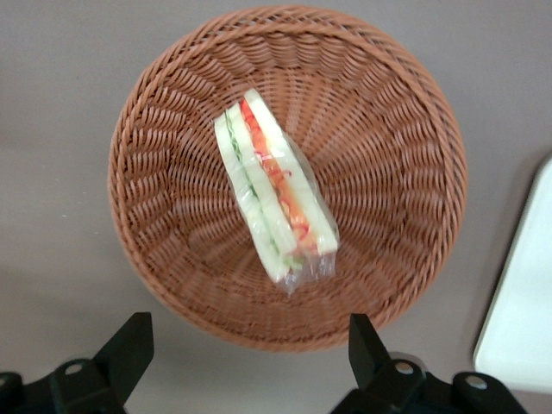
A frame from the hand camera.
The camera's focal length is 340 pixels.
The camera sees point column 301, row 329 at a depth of 32.6 cm.
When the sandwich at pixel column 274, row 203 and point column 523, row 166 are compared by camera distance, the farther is point column 523, row 166.
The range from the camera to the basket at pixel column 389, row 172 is 30.2 cm.
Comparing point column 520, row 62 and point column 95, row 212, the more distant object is point column 95, row 212.
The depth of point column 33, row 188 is 33.8 cm.
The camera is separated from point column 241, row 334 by 32.0 cm.
